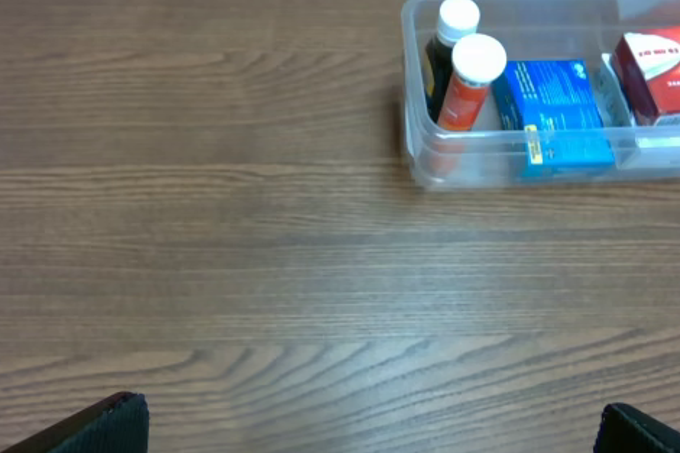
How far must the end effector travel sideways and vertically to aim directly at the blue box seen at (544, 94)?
154 millimeters to the right / 16 millimeters up

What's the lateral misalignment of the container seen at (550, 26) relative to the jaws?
154 millimeters to the right

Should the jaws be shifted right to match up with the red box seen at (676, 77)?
yes

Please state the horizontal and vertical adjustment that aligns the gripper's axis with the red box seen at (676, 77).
256 millimeters to the right / 33 millimeters up

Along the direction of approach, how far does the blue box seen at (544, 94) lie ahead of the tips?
365 millimeters

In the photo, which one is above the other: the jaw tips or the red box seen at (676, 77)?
the red box seen at (676, 77)

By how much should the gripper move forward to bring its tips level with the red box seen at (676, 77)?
345 millimeters

